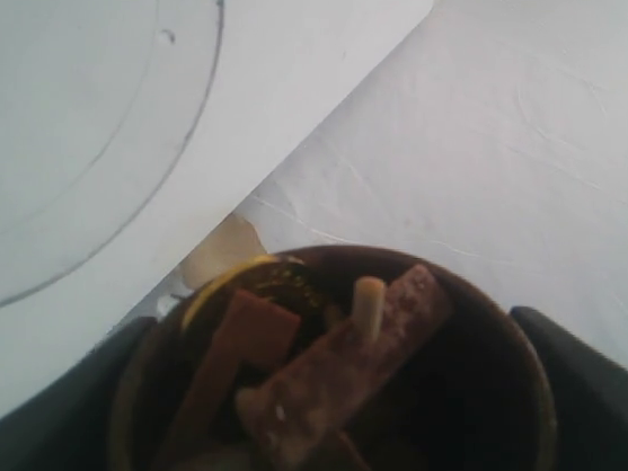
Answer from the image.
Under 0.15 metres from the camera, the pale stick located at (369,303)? Yes.
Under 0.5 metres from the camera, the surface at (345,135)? No.
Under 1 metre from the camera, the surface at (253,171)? Yes.
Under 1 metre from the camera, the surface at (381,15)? Yes.
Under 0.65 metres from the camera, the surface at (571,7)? No.
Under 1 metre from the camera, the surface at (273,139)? Yes.
